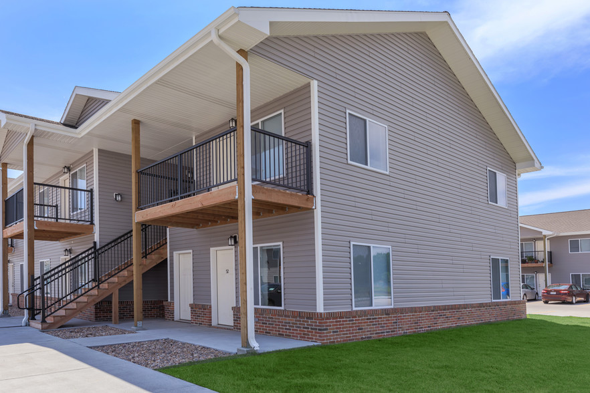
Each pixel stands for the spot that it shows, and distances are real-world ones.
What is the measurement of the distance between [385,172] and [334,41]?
338 centimetres

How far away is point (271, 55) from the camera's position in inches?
368

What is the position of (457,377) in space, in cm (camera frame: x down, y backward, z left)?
(263, -682, -235)

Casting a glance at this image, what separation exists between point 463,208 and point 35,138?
1314cm

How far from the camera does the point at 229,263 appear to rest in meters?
12.2

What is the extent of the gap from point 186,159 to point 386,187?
7148 millimetres

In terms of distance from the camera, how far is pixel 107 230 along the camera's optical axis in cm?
1545

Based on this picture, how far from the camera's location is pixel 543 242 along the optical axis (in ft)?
114

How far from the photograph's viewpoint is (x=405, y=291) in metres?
11.8

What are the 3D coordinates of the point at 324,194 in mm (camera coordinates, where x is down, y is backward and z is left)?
(-50, -10000, -617)

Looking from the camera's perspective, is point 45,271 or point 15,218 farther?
point 45,271

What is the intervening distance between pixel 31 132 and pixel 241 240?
866 cm

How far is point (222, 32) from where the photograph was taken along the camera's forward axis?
8227 millimetres

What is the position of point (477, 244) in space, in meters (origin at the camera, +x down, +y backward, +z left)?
(1.56, -15.13, -5.85)

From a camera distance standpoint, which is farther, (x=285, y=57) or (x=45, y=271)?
(x=45, y=271)

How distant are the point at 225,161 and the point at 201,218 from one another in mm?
1710

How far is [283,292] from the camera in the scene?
10.2m

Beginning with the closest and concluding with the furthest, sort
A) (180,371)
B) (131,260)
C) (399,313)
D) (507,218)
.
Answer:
(180,371) < (399,313) < (131,260) < (507,218)

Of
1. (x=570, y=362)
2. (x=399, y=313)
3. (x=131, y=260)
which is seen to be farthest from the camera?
(x=131, y=260)

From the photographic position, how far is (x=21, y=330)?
38.5 feet

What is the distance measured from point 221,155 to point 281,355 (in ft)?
19.9

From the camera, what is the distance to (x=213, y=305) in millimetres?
12484

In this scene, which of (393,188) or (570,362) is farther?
(393,188)
